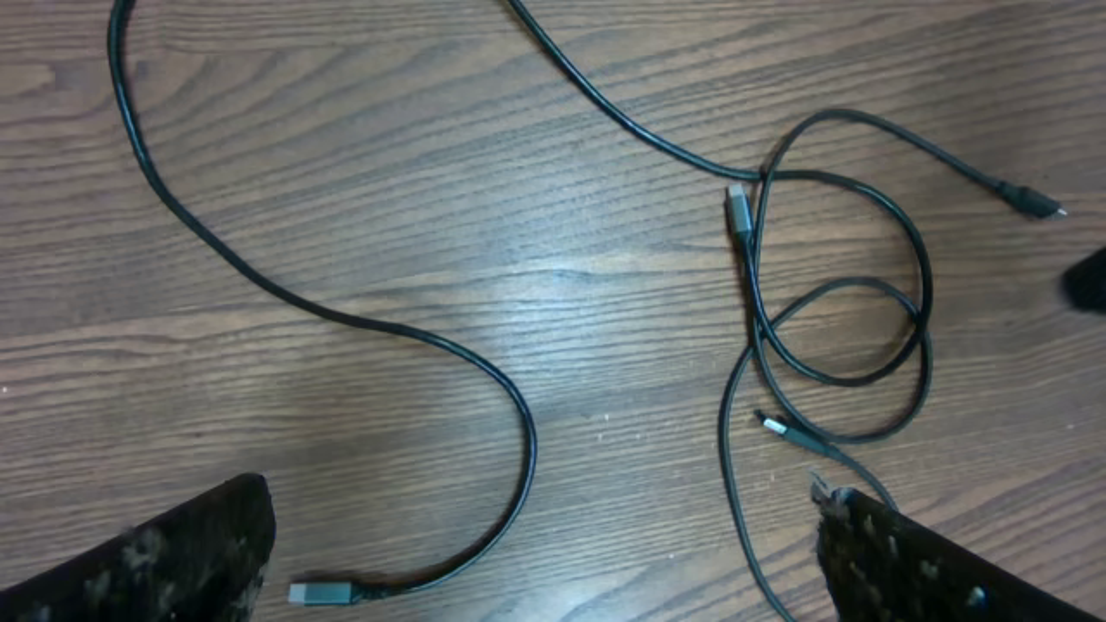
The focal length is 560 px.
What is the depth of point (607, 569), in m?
0.287
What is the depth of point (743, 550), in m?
0.299
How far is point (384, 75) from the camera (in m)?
0.285
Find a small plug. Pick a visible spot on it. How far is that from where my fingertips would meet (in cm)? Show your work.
Where the fingertips would meet: pixel (548, 510), depth ~ 9.5 cm
Small plug: pixel (1039, 206), depth ~ 33.4 cm
Ahead = object depth - fingertip depth = 33.4 - 9.5 = 23.9 cm
Right of the fingertips ~ 29.3 cm
Down from the fingertips ~ -9.7 cm
Total distance = sqrt(ahead**2 + right**2 + down**2) = sqrt(23.9**2 + 29.3**2 + (-9.7)**2) = 39.0 cm
